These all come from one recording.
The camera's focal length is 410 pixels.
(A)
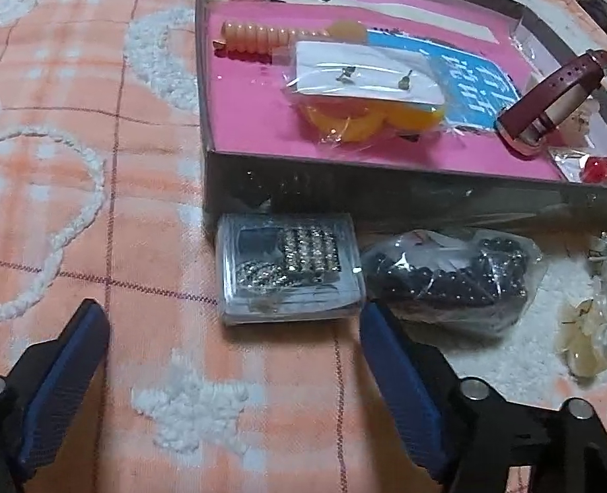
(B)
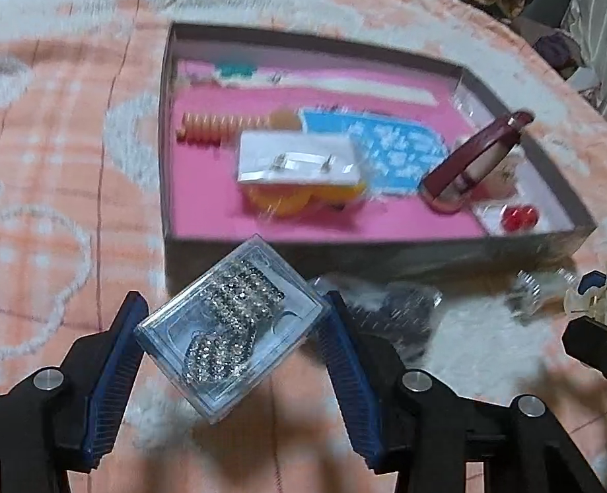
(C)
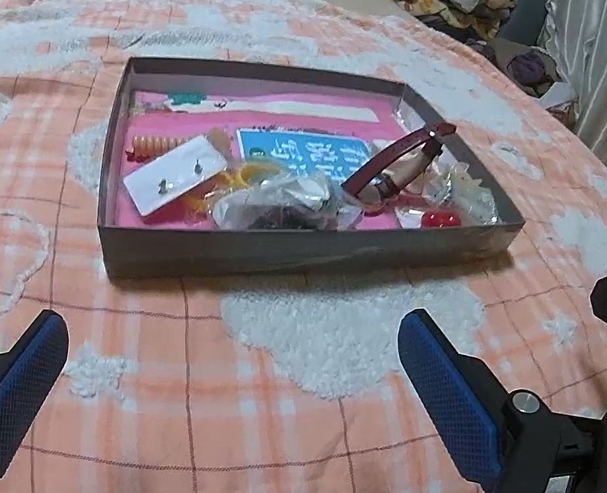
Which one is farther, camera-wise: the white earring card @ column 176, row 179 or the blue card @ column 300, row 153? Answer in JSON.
{"estimate": "blue card"}

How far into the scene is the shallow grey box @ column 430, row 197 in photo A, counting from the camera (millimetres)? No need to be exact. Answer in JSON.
{"estimate_mm": 134}

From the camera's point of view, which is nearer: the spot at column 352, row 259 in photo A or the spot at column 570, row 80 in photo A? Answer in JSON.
{"estimate": "spot at column 352, row 259 in photo A"}

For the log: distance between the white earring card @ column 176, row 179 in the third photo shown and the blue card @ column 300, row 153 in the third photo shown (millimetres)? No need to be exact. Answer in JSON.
{"estimate_mm": 124}

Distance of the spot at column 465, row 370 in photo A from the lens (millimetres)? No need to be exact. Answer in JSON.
{"estimate_mm": 145}

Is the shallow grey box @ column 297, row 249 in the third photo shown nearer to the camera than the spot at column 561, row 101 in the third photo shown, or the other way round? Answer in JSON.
{"estimate": "shallow grey box @ column 297, row 249 in the third photo shown"}

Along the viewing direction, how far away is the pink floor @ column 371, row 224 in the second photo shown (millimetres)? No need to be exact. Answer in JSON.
{"estimate_mm": 239}

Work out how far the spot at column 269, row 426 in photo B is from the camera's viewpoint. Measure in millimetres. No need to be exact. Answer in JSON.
{"estimate_mm": 162}

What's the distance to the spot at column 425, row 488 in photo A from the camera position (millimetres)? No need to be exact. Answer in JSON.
{"estimate_mm": 119}

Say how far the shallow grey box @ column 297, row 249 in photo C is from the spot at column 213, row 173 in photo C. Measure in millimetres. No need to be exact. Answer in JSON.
{"estimate_mm": 73}

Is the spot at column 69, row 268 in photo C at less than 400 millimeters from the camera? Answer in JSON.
{"estimate": true}

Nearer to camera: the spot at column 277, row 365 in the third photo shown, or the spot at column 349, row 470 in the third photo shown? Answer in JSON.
{"estimate": "spot at column 349, row 470 in the third photo shown"}

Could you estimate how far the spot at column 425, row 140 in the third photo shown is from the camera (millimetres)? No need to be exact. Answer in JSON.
{"estimate_mm": 282}

